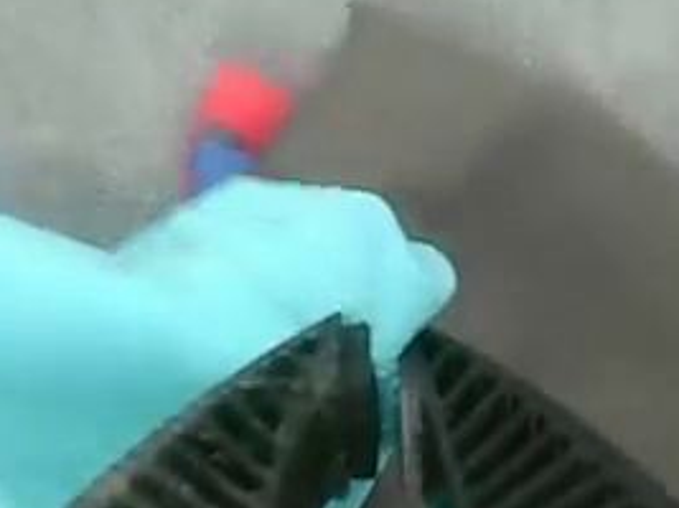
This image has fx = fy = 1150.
1. depth of the folded dark grey shirt at (642, 288)
Use inches.
Around 10 in.
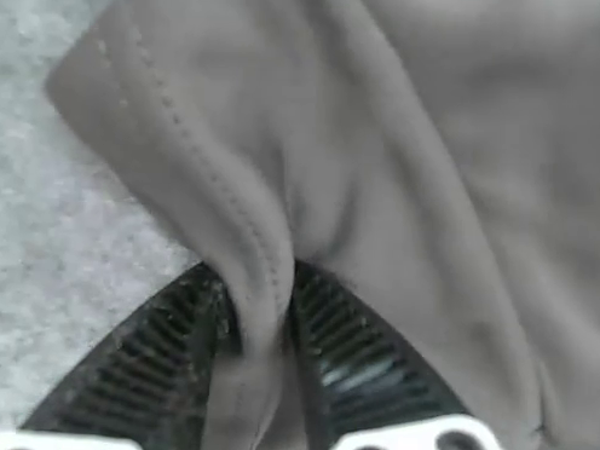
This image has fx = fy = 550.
2. depth of the hem at (214, 190)
Use inches.
Around 4 in.
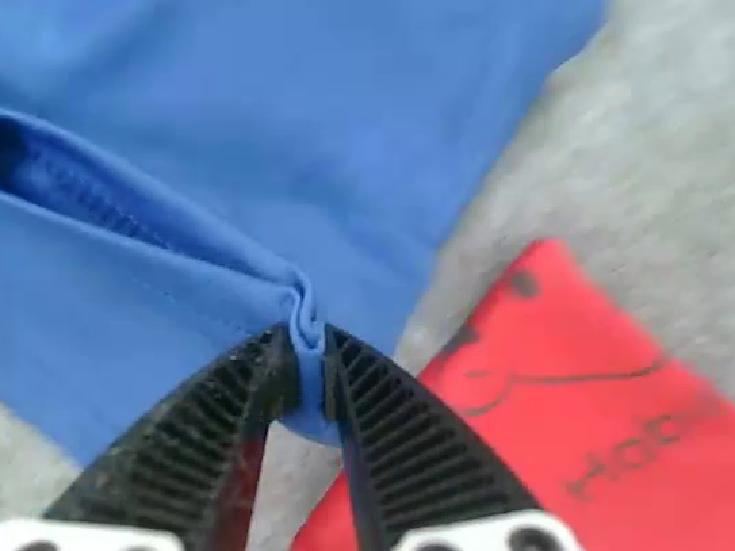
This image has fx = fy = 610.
3. depth of the blue shirt at (256, 95)
Use inches.
Around 7 in.
